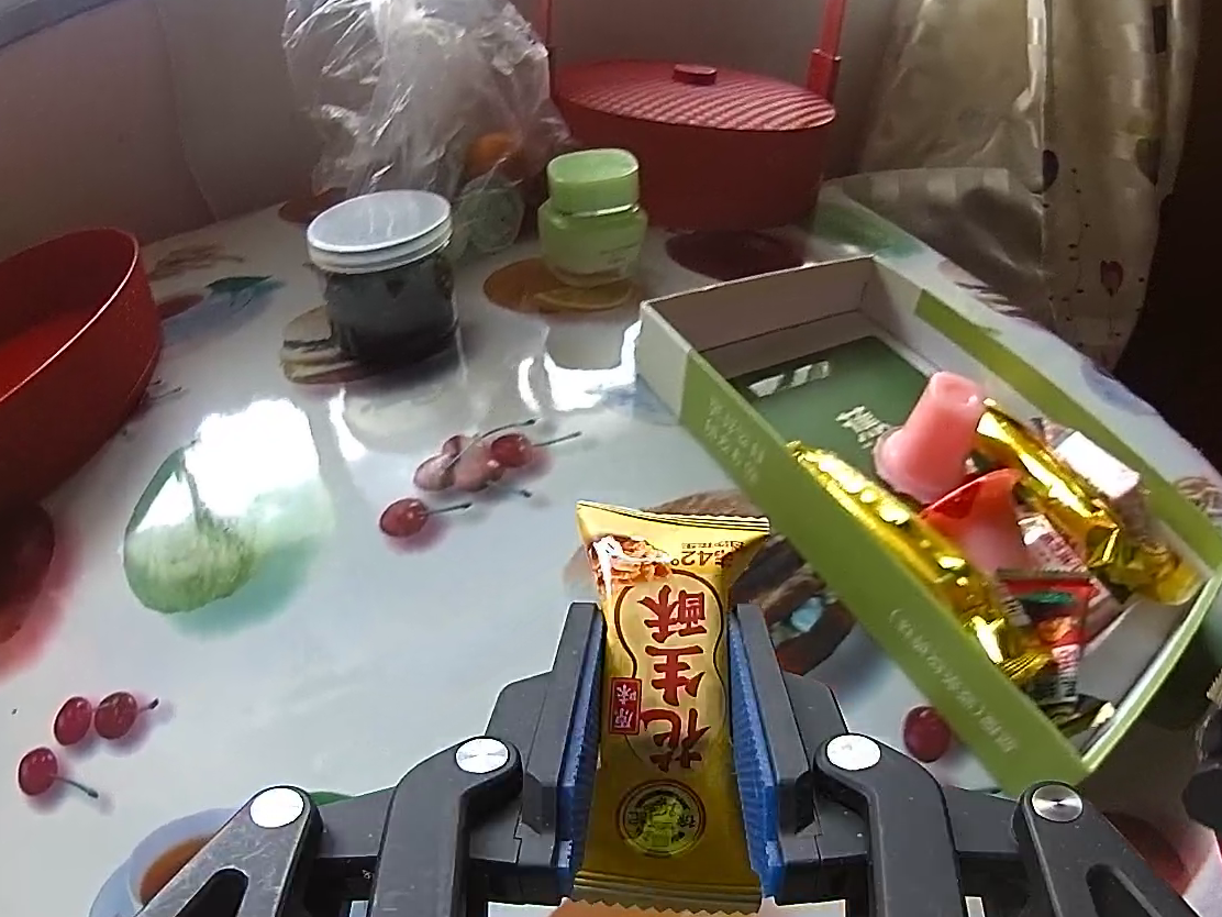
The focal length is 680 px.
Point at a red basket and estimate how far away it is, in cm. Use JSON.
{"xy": [732, 148], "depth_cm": 39.2}
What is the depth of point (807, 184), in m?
0.45
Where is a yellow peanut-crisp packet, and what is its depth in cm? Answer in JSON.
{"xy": [665, 839], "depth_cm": 9.7}
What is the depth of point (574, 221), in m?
0.34
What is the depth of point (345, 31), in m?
0.31
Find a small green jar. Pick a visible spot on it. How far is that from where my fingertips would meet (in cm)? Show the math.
Where the fingertips would meet: pixel (655, 629), depth ≈ 13.1 cm
Small green jar: pixel (592, 219), depth ≈ 33.9 cm
Ahead = object depth − fingertip depth = 33.9 − 13.1 = 20.8 cm
Right of the fingertips ≈ -3.3 cm
Down from the fingertips ≈ -15.8 cm
Total distance = √(ahead² + right² + down²) = √(20.8² + (-3.3)² + (-15.8)²) = 26.3 cm
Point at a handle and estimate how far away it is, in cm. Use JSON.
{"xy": [824, 65], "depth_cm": 46.7}
